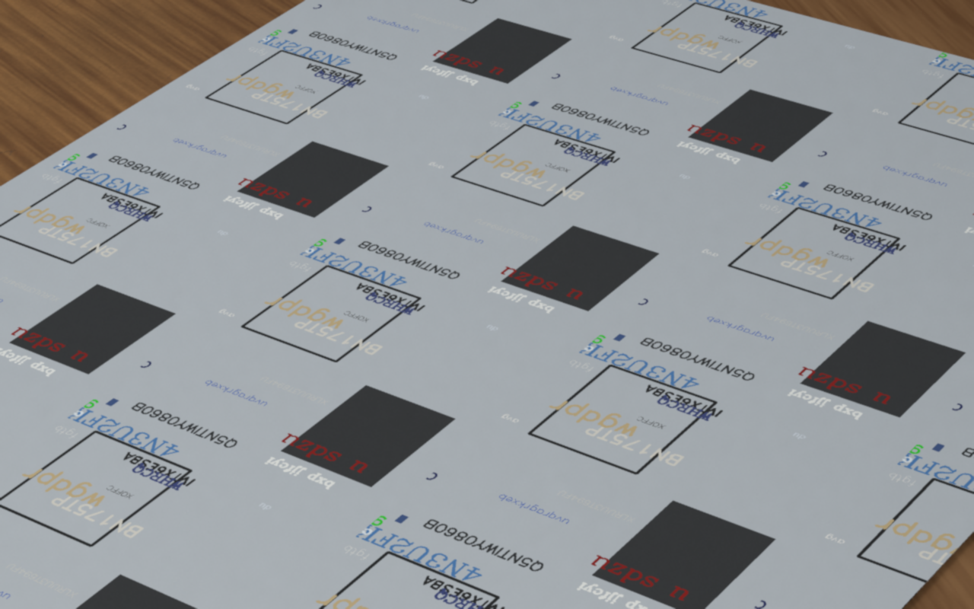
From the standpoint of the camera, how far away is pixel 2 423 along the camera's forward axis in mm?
485

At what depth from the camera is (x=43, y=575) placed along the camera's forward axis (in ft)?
1.471

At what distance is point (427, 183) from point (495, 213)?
18 mm

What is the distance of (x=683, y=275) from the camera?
0.514m

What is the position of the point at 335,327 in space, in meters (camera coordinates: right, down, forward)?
(-0.027, 0.004, 0.505)

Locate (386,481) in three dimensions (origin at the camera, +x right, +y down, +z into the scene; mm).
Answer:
(-16, 29, 465)

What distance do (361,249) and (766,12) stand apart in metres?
0.122

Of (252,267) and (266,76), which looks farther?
(266,76)

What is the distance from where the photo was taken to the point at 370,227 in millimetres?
534

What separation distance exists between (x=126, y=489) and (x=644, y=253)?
0.362 ft

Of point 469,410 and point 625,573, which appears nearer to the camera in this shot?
point 625,573

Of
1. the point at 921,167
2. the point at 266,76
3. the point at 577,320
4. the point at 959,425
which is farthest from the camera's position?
the point at 266,76

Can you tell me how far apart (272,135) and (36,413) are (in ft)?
0.331

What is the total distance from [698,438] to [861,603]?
0.050 metres

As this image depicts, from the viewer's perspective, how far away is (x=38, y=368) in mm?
499

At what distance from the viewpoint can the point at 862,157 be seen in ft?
1.795

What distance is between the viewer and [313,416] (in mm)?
482

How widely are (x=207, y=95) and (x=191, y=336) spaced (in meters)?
0.091

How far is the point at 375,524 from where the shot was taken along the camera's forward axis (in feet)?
1.494

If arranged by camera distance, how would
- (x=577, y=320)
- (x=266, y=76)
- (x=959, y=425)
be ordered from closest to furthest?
(x=959, y=425)
(x=577, y=320)
(x=266, y=76)

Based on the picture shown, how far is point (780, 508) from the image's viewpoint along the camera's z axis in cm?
45.4

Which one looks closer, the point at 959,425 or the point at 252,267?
the point at 959,425

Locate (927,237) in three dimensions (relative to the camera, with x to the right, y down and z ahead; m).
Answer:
(0.080, -0.012, 0.521)
